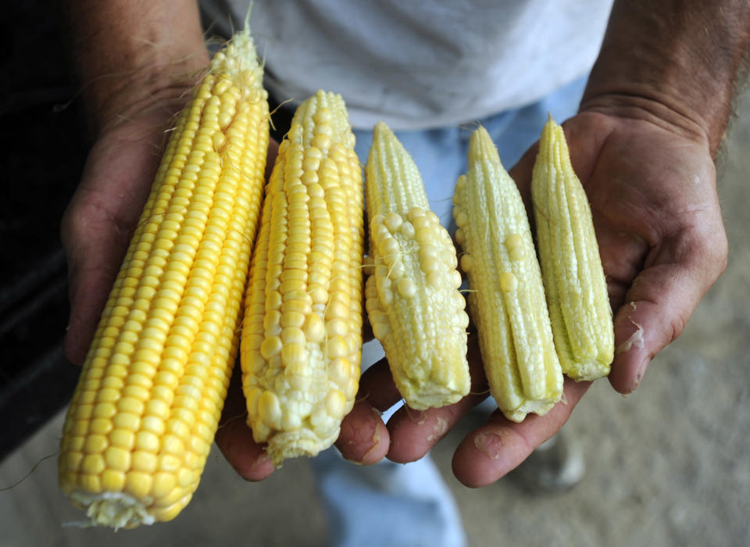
Operator: What would a ruler say the yellow corn at pixel 172,309 is, lengthwise? No need to be exact.
Robot: 20 cm
Operator: I need the width of the yellow corn at pixel 172,309. No need to be exact.
Robot: 5 cm
Operator: What's the range from the camera to the yellow corn at pixel 172,309? No need to be exact.
Robot: 31 cm
